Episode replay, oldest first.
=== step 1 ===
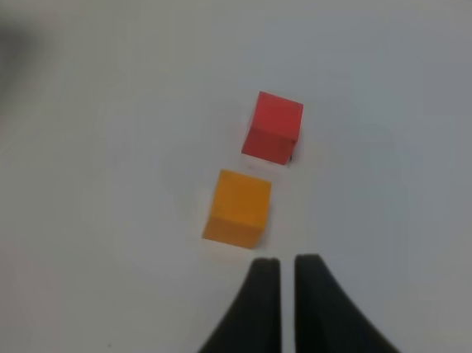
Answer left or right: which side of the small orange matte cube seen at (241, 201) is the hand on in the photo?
Right
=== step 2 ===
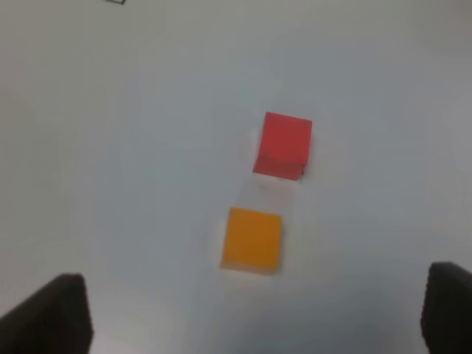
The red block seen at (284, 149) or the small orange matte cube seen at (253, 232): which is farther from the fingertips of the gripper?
The red block
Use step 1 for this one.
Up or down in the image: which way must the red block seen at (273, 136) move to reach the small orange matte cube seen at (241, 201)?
Down
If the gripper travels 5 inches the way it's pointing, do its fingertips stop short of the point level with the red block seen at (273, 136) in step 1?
Yes
